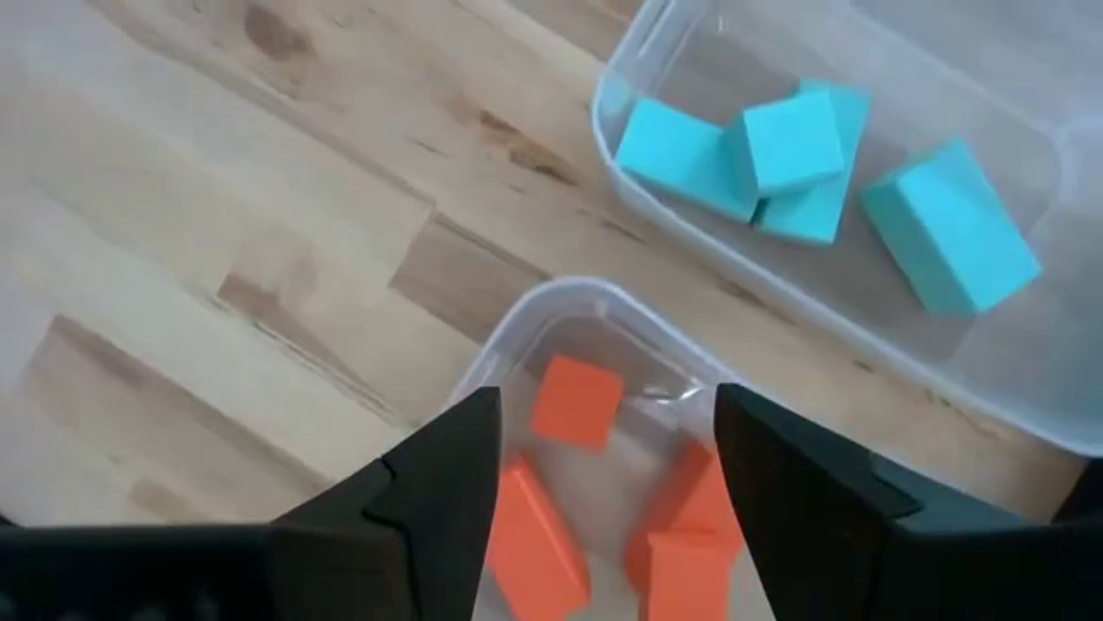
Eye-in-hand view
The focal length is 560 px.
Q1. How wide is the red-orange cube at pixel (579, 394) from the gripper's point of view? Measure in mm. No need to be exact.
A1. Best guess: 30 millimetres.

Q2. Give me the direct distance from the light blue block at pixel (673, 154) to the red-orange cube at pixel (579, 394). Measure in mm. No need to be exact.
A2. roughly 102 millimetres

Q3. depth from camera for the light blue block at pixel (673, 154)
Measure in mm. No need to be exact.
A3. 224 millimetres, roughly.

